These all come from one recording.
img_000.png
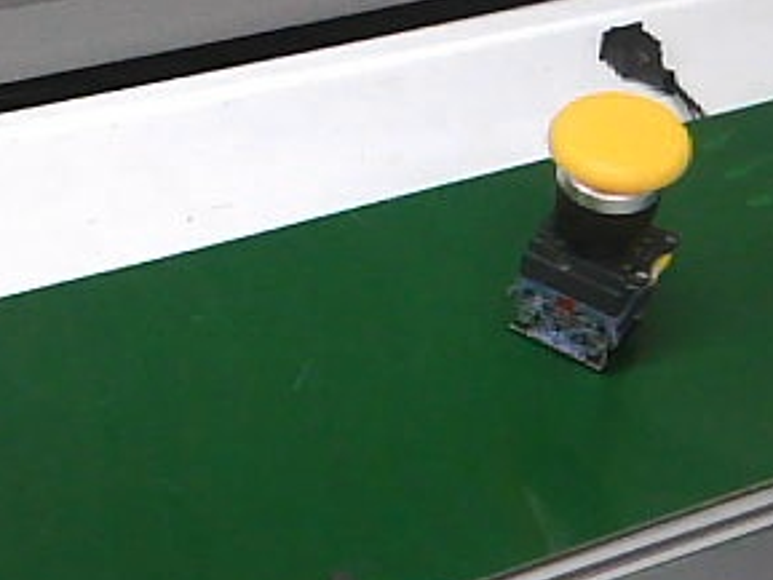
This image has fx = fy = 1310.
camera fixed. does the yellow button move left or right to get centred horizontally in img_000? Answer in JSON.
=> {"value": "left"}
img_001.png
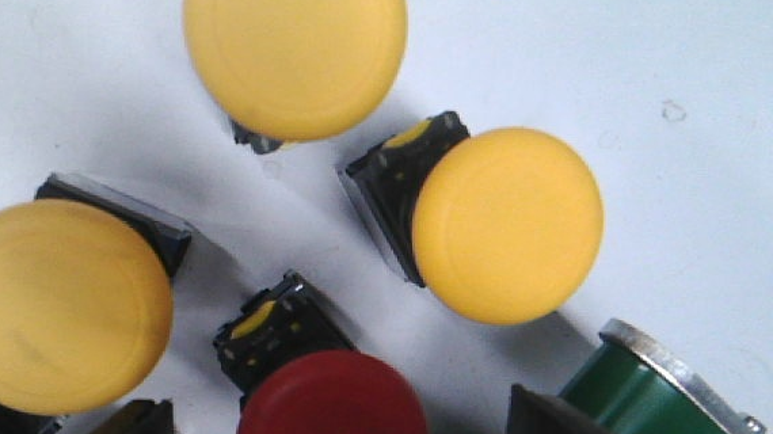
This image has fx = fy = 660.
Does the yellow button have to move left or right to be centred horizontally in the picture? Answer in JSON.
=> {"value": "left"}
